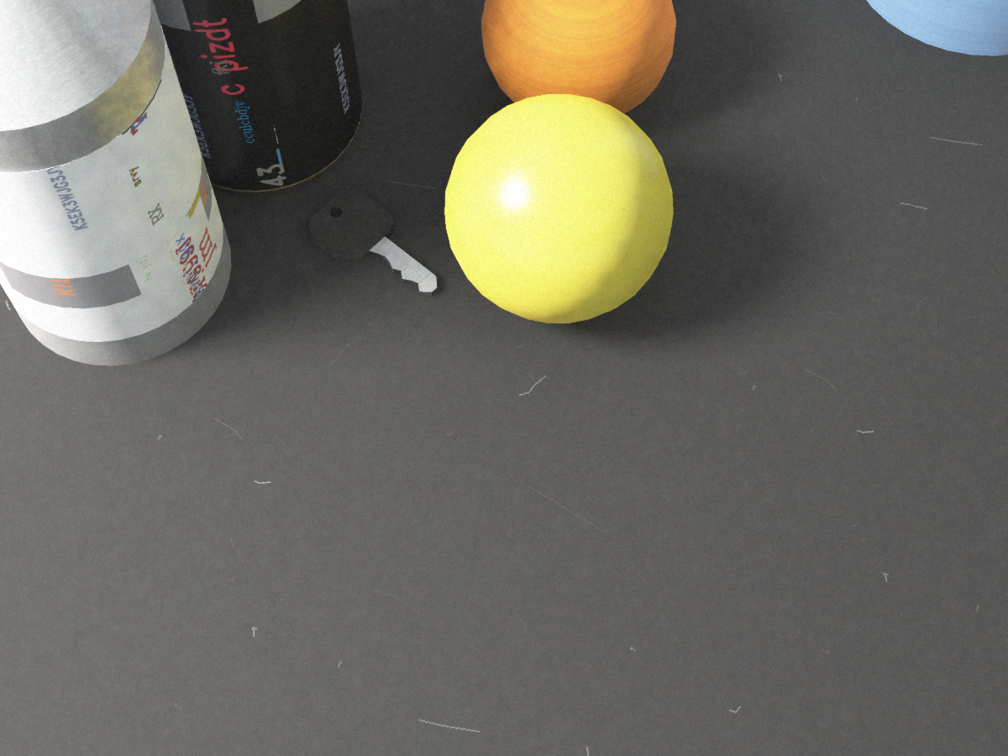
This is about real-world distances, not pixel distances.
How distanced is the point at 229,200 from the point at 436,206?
66mm

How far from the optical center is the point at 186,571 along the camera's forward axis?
445mm

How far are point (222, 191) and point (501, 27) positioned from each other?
10.5cm

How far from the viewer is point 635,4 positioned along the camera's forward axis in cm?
47.3

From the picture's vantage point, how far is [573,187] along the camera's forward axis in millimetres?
427

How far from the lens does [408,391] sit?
47.1cm

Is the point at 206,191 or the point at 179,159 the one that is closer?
the point at 179,159

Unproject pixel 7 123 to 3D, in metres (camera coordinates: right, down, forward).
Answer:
(-0.118, -0.060, 0.372)

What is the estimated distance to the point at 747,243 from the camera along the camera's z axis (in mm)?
494

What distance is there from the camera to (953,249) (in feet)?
1.612

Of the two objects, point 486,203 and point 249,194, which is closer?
point 486,203

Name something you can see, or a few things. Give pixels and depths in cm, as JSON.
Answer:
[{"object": "ball", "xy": [559, 208], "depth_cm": 42.7}]

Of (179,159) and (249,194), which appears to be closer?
(179,159)

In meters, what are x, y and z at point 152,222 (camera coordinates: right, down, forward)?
(-0.095, -0.042, 0.427)

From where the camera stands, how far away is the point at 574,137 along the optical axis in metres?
0.432

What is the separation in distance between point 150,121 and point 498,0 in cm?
13.0

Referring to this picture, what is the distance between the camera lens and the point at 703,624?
43.5 centimetres

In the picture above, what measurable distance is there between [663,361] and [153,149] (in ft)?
0.536
